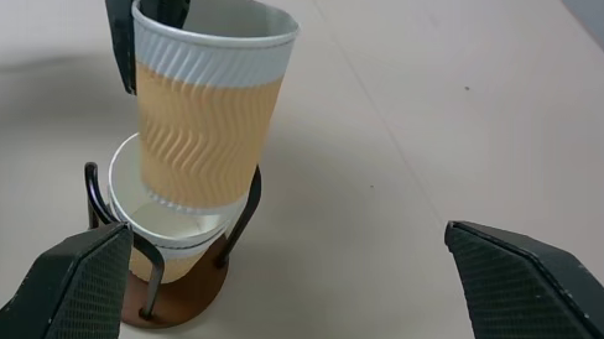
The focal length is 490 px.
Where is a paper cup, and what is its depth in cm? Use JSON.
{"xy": [209, 76], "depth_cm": 18.1}
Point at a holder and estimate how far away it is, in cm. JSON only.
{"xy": [187, 297], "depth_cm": 33.3}
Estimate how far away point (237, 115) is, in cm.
19.7
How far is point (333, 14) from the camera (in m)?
0.530
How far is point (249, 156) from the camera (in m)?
0.220
